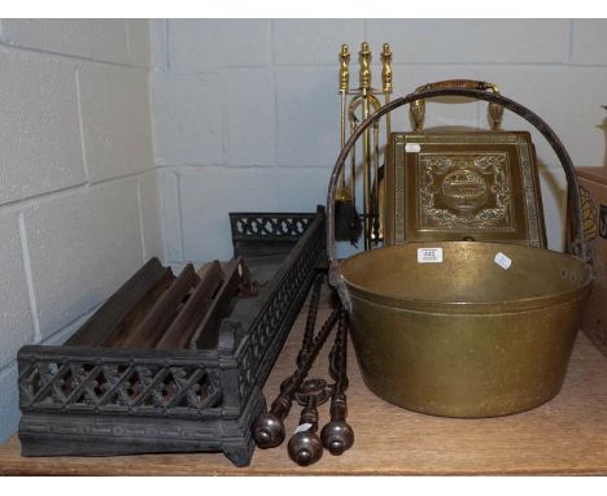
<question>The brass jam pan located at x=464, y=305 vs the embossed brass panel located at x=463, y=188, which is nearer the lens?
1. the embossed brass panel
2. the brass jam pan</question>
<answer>2</answer>
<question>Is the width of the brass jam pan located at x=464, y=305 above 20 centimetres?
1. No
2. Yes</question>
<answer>2</answer>
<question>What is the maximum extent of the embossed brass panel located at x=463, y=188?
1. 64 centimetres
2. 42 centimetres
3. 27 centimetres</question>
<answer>3</answer>
